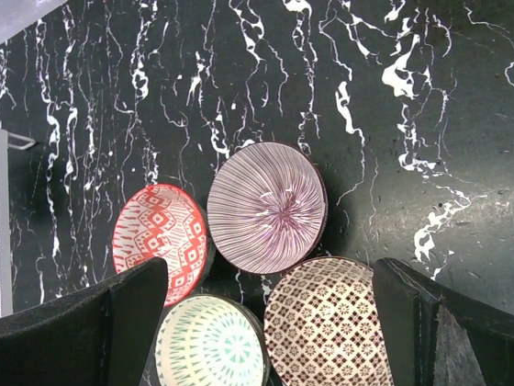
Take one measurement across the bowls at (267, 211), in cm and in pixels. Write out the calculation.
True size ≈ 11.2 cm
Endpoints: (267, 142), (267, 274)
Size in the image = 274 - 142 = 132 px
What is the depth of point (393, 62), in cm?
32.5
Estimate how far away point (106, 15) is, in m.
0.487
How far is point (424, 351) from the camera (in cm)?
10.1
